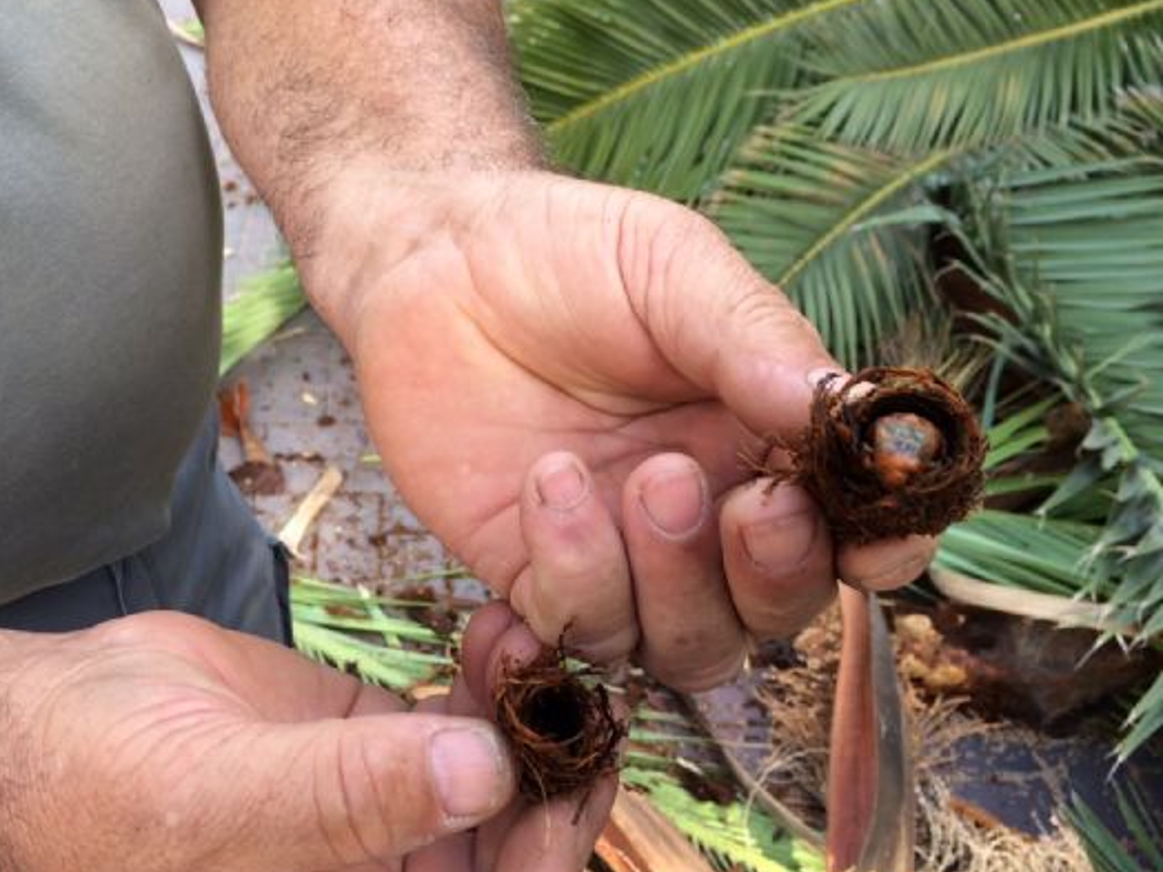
Operator: Does the wood chip near x=309, y=509 or the spot at pixel x=387, y=822 sit farther from the camera?
A: the spot at pixel x=387, y=822 B: the wood chip near x=309, y=509
Robot: B
Operator: Measure how far the spot at pixel x=387, y=822 and the wood chip near x=309, y=509 are from each other.
A: 145 millimeters B: 317 millimeters C: 696 millimeters
Robot: C
Operator: Is it the case that the spot at pixel x=951, y=171 lies farther from the camera than the spot at pixel x=431, y=313?
A: Yes B: No
Robot: A
